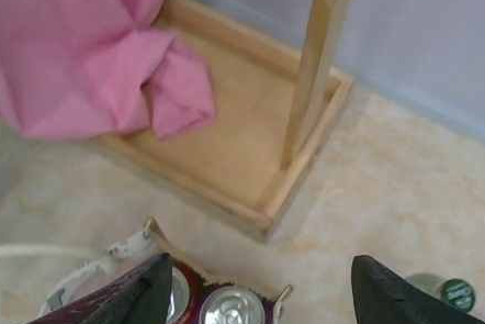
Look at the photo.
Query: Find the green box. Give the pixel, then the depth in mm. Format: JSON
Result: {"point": null, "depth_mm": null}
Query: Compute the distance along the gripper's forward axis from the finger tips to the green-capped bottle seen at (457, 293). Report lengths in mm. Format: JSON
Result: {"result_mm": 74}
